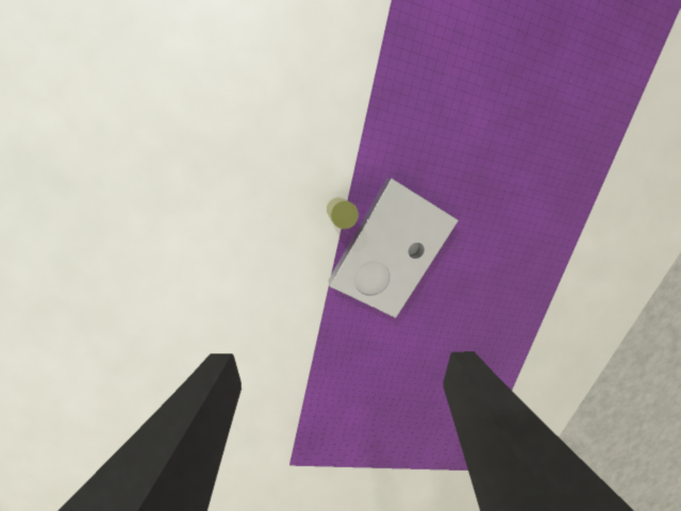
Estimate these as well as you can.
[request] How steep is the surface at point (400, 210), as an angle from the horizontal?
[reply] 0 degrees
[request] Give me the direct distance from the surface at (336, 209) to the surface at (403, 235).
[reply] 82 millimeters
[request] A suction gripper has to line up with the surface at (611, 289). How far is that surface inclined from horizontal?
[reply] 0 degrees
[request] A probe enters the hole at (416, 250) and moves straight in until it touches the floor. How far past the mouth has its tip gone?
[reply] 15 millimeters
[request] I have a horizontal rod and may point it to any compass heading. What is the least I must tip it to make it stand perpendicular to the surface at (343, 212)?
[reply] 90 degrees
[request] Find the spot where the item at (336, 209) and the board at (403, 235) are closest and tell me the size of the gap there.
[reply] 16 millimeters
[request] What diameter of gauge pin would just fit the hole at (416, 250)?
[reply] 17 millimeters
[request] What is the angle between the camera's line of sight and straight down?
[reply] 18 degrees
